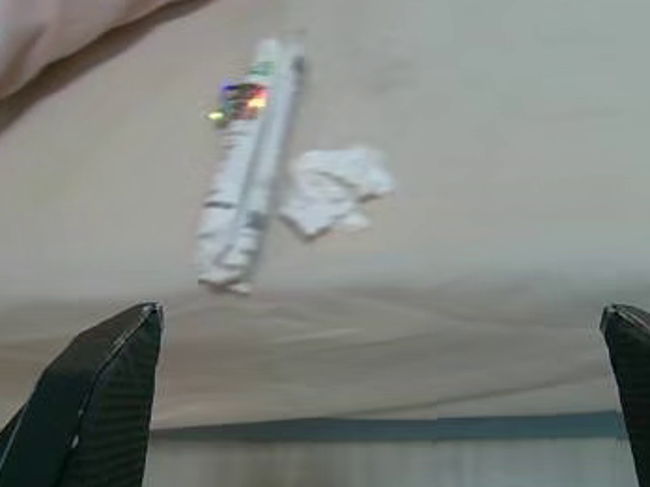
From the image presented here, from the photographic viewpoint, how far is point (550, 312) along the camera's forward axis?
34.2cm

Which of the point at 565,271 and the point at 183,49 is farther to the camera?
the point at 183,49

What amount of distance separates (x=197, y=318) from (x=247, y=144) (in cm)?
8.8

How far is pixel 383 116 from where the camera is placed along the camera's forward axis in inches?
14.21

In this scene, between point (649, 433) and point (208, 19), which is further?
point (208, 19)

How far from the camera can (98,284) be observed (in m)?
0.358

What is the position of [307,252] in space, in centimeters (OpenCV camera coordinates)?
(-0.8, 0.4, 34.0)

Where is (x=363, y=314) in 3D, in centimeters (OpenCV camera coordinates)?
(1.9, 3.3, 35.4)

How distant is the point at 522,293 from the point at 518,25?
0.451 feet

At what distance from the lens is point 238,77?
0.380 meters

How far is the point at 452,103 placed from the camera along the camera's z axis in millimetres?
359

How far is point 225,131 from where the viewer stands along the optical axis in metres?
0.366

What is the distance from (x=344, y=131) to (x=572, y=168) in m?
0.107

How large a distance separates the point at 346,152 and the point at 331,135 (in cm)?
1.4

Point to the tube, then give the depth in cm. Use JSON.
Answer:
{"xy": [243, 159], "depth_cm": 35.6}

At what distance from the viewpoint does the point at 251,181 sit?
352 millimetres

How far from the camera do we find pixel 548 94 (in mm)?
353

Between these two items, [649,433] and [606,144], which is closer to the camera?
[649,433]
